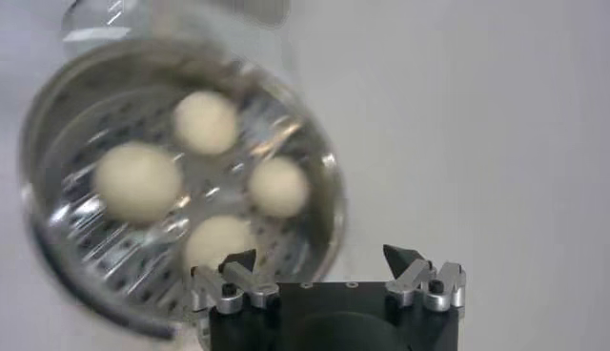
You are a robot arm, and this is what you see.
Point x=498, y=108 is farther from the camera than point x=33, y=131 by 20.7 cm.
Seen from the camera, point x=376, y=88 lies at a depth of 60.3 cm.
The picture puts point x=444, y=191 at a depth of 48.2 cm.
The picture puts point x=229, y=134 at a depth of 36.1 cm.
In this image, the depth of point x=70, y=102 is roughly 28.6 cm.
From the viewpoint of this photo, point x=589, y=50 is 36.1 cm away.
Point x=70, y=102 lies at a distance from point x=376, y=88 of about 48.4 cm.
